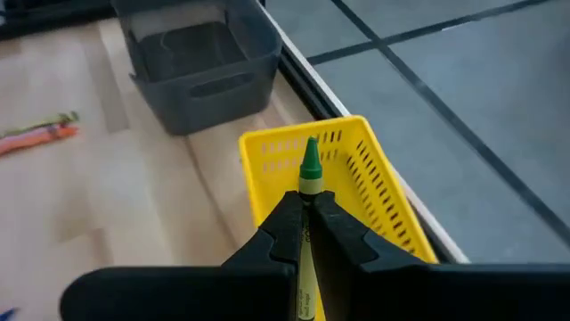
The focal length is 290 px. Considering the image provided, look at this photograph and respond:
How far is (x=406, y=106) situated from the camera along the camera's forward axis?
1459 mm

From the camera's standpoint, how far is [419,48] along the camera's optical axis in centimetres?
171.6

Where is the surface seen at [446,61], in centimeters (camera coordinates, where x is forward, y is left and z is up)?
(167.2, -93.5, 57.2)

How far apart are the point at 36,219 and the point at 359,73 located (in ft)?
5.040

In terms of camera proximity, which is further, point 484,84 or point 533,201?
point 484,84

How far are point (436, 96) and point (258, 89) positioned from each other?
1.503m

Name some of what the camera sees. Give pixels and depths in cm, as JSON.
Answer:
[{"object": "yellow bin", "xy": [374, 178], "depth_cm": 24.1}, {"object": "green-tipped crayon", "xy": [310, 167], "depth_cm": 10.1}]

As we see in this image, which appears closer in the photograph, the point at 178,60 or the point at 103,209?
the point at 103,209

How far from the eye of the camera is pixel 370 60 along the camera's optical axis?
1620 mm

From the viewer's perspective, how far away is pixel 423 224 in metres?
0.249

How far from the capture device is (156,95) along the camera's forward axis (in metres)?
0.243

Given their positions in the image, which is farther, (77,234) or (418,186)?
(418,186)

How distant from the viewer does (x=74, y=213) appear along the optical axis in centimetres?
24.5

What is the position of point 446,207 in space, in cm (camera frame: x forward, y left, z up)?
(118.2, -66.0, -19.2)

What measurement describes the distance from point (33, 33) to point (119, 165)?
9.63 inches

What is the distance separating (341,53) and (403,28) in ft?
1.671

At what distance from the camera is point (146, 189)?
261mm

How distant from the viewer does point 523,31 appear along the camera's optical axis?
1895mm
